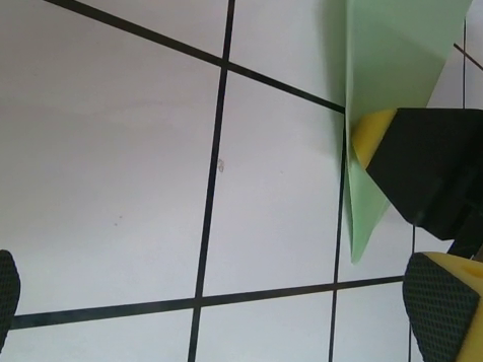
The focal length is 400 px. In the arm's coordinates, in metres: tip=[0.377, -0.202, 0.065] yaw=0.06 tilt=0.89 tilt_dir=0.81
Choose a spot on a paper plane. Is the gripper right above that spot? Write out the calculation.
Paper plane: at (401, 11)
Going straight down, the gripper lands at: (99, 236)
Gap right in the picture ≈ 0.198 m
Gap up in the picture ≈ 0.122 m
Picture right, in the arm's axes = (cos(yaw), sin(yaw)) = (cos(0.06), sin(0.06)) = (0.998, 0.060)
Picture up, in the arm's axes = (-sin(yaw), cos(yaw)) = (-0.060, 0.998)
Move = gap right · picture right + gap up · picture up = 0.198 · (0.998, 0.060) + 0.122 · (-0.060, 0.998) = (0.190, 0.134) m
New position = tip + move = (0.377, -0.202) + (0.190, 0.134) = (0.567, -0.068) m
Length of the move = √(0.190² + 0.134²) = 0.232 m
Lined up (within 0.02 m)? 0.232 ≥ 0.02, so no
